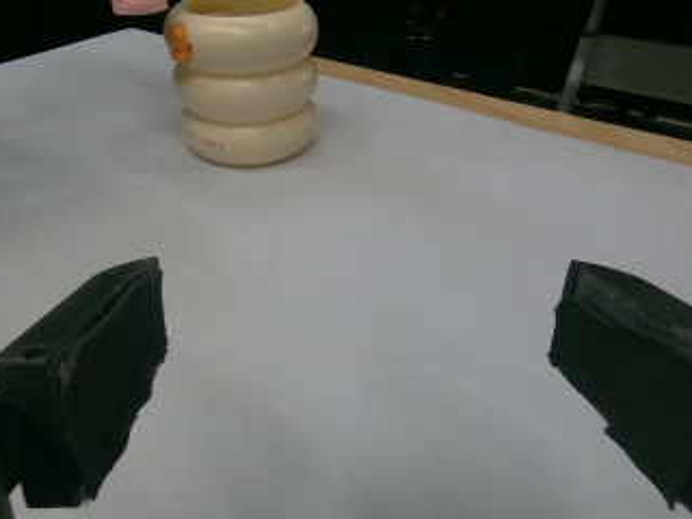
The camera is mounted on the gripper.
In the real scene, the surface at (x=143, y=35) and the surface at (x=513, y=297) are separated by 58.3 centimeters, point to point.
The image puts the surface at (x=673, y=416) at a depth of 7.0 centimeters.
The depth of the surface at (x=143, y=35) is 59.1 centimeters.
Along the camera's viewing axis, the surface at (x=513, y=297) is 24.2 centimeters out.
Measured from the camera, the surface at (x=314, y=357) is 20.9 centimeters away.
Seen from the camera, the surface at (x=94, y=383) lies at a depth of 6.4 centimeters.
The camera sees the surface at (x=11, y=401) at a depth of 5.7 centimeters.
